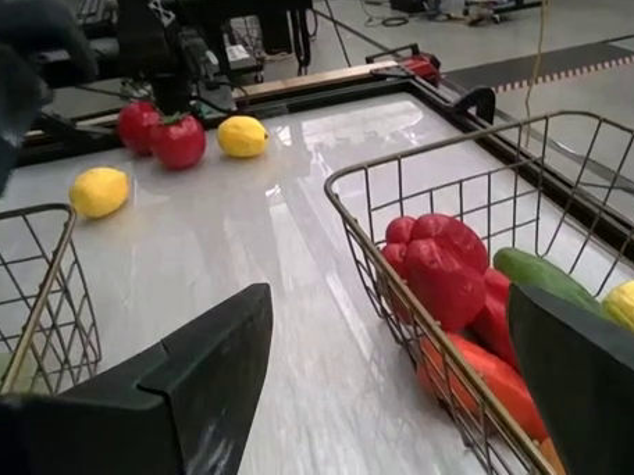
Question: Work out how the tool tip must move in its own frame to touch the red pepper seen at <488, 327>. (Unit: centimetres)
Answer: Right: 8.1 centimetres, down: 10.9 centimetres and forward: 15.8 centimetres.

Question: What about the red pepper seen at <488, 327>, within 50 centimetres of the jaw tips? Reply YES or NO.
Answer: YES.

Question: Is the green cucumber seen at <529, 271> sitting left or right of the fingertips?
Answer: Right.

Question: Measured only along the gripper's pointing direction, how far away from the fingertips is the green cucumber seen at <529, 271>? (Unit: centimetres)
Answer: 20.2 centimetres.

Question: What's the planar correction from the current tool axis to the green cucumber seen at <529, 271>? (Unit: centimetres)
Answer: Right: 12.1 centimetres and down: 9.0 centimetres.

